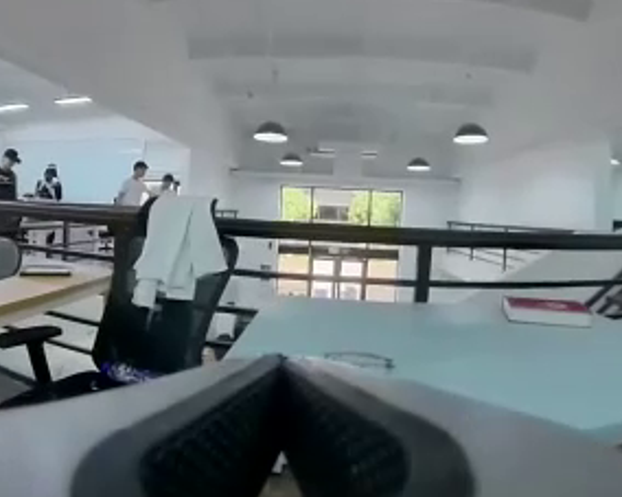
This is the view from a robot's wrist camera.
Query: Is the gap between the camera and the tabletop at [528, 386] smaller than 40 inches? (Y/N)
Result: Y
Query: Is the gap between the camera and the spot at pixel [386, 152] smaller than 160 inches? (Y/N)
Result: N
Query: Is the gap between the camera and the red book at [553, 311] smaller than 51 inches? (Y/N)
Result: Y
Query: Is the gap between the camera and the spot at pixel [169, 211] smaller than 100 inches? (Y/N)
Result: Y
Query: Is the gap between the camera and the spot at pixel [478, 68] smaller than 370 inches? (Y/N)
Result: Y
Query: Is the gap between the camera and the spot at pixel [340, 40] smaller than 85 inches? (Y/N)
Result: N
